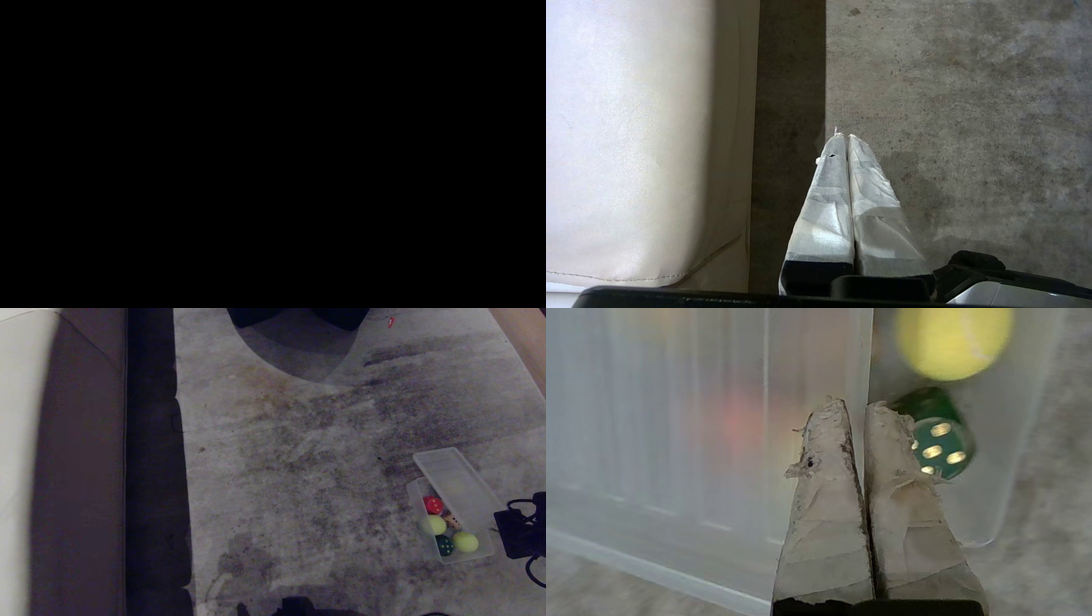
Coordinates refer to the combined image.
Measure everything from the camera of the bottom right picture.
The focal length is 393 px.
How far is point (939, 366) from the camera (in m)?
0.231
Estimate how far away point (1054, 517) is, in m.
0.323
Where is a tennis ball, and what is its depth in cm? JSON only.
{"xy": [954, 320], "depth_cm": 21.6}
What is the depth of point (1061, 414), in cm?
29.0
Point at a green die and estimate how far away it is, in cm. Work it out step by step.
Location: (938, 441)
Endpoints: (917, 388), (958, 476)
Apparent size = √((958 - 917)² + (476 - 388)²) = 97 px
Physical size ≈ 6.5 cm
Depth = focal length × physical size / apparent size = 393 × 6.5 / 97 = 26.3 cm
